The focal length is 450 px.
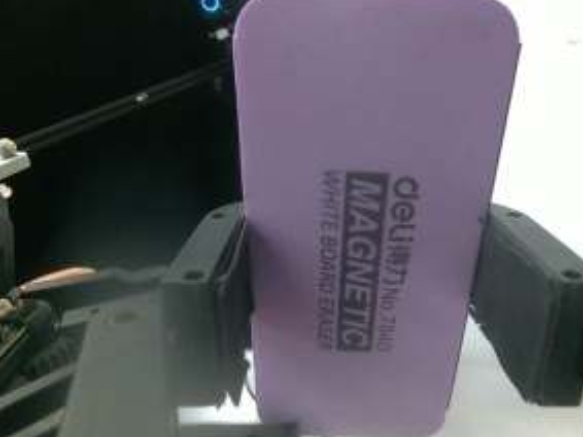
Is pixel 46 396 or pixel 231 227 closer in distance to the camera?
pixel 231 227

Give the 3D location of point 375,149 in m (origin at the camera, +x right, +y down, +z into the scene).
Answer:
(0.016, -0.013, 0.081)

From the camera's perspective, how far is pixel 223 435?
0.11m

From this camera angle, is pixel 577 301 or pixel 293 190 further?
pixel 293 190

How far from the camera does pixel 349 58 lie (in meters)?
0.07

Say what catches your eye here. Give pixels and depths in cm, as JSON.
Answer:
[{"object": "purple eraser", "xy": [369, 217], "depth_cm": 8.3}]

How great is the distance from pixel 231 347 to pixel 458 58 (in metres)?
0.06

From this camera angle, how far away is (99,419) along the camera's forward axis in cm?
4.8

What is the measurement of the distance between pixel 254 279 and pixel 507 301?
47mm

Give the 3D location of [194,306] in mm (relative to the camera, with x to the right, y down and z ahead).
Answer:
(-14, 13, 67)

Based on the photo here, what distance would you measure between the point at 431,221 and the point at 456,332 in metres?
0.03

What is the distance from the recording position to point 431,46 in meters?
0.07

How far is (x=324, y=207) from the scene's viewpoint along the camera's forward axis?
0.08 metres

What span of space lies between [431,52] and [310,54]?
0.02 meters

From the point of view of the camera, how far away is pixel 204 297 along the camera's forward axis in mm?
67

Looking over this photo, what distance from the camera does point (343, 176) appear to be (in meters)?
0.08

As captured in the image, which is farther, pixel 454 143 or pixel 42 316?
pixel 42 316

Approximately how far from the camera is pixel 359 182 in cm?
8.2
